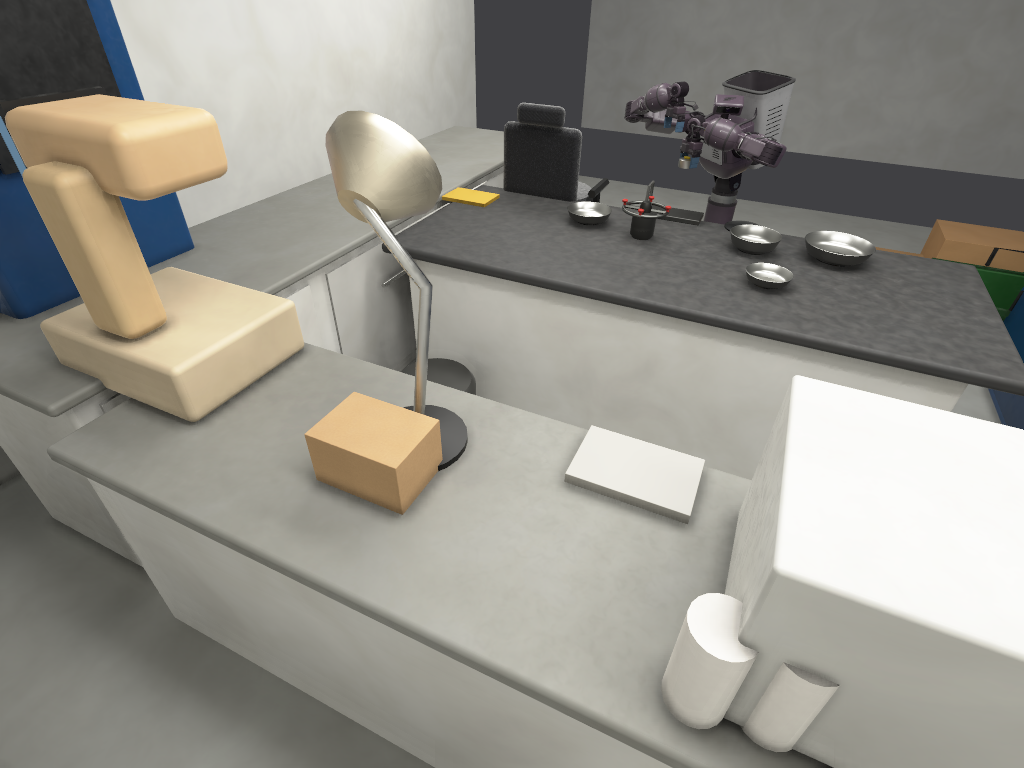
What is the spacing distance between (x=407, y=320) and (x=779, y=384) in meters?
1.890

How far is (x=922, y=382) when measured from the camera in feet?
6.153

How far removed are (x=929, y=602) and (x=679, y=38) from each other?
8.334 metres

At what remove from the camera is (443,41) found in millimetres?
4665

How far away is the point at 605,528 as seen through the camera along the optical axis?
1.242 m

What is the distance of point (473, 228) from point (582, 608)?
2004 millimetres

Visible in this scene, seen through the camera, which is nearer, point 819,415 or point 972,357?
point 819,415

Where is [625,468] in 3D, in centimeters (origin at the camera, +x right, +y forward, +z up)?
(27.8, 135.3, -20.7)

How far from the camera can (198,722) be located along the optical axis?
1.683 metres

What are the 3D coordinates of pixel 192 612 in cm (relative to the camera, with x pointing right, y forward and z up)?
(-101.9, 176.1, -72.8)

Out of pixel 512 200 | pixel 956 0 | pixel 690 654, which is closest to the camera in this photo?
pixel 690 654

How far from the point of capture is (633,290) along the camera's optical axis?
85.27 inches

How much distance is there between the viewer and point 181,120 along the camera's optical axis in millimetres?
1310

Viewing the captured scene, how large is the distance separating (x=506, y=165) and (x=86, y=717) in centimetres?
290.0

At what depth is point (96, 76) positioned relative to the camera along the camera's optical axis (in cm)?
183.1

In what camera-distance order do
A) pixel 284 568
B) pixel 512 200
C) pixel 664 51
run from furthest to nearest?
1. pixel 664 51
2. pixel 512 200
3. pixel 284 568

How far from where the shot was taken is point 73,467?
139.2cm

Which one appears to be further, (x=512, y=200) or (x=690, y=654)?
(x=512, y=200)

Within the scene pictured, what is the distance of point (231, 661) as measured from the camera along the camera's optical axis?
1833mm

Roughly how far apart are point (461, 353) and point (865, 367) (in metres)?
1.686

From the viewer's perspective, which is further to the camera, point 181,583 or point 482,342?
point 482,342

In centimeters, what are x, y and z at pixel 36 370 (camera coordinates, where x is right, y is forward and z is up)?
(-139.5, 162.0, 4.0)

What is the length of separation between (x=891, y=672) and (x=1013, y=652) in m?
0.135
